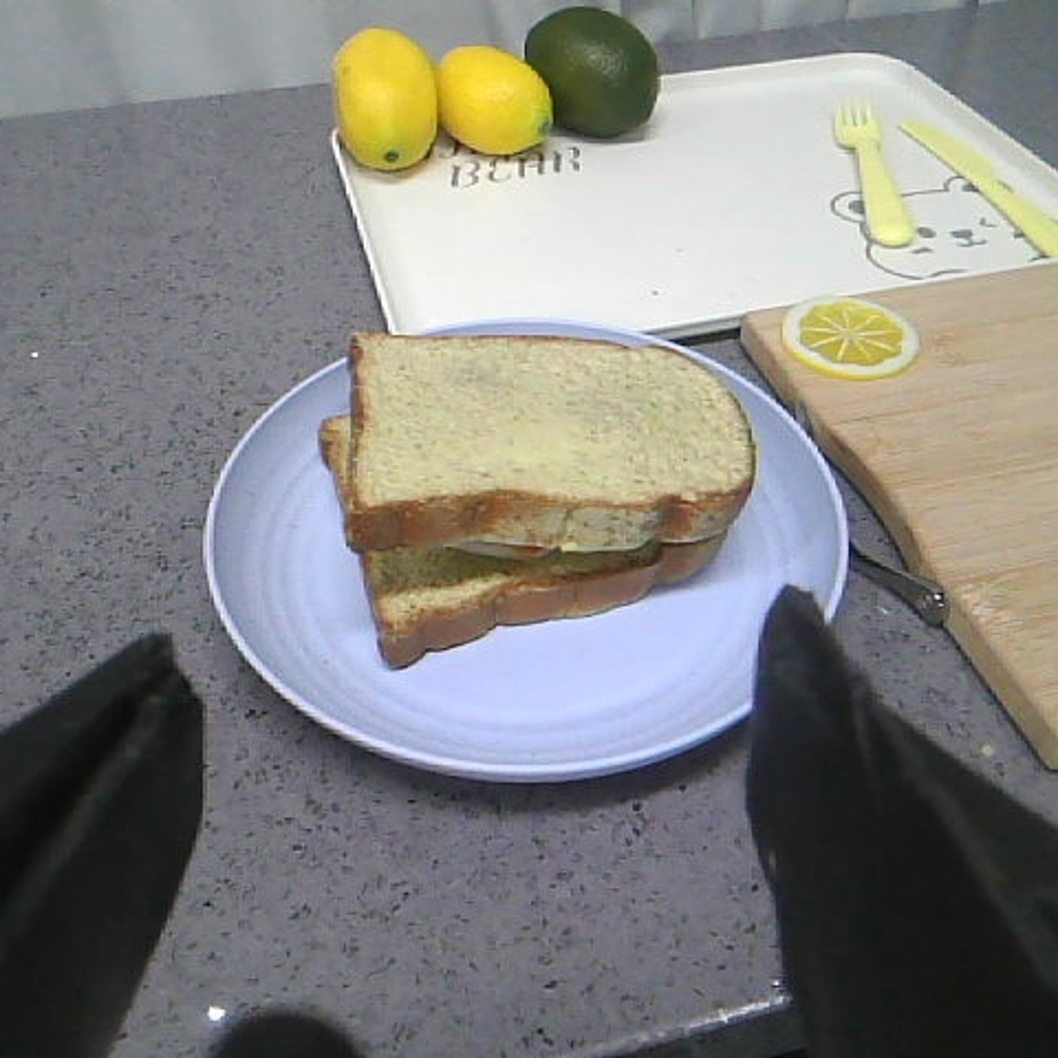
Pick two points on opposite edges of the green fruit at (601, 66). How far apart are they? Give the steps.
Actual size ≈ 6.1 cm
Opposite edges: (551, 91), (648, 44)
Size in pixels = sqrt((648 - 551)^2 + (91 - 44)^2) = 108 px
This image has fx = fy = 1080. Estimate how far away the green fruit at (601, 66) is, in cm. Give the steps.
Distance = focal length * actual size / size in pixels = 1080 * 6.1 / 108 = 61.0 cm
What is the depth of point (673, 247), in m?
0.566
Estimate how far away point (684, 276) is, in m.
0.546
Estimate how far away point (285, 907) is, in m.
0.311
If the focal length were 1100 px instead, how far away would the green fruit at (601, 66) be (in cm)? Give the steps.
Distance = focal length * actual size / size in pixels = 1100 * 6.1 / 108 = 62.1 cm
